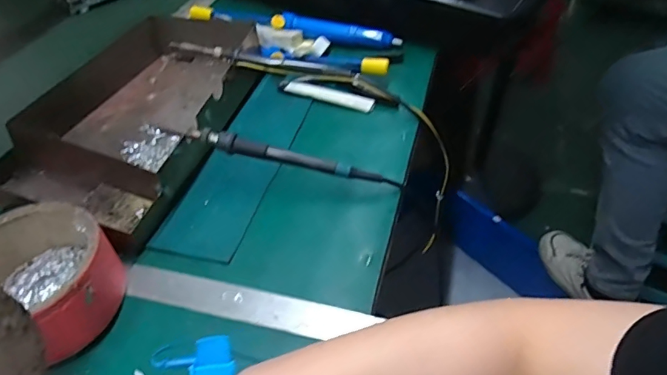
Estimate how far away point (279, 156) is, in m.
0.475
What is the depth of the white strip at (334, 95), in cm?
60.8
